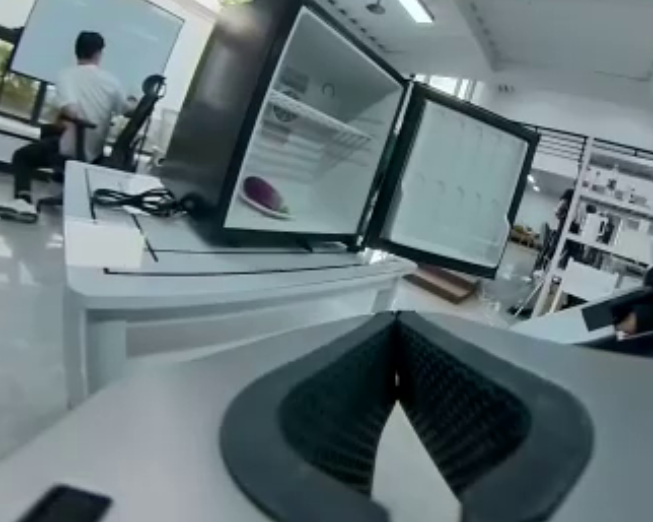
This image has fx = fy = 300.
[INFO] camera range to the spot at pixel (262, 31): 46 cm.
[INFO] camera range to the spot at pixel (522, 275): 345 cm.
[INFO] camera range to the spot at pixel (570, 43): 192 cm.
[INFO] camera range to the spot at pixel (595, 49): 181 cm.
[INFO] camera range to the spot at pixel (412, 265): 91 cm.
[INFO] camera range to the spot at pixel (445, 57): 314 cm.
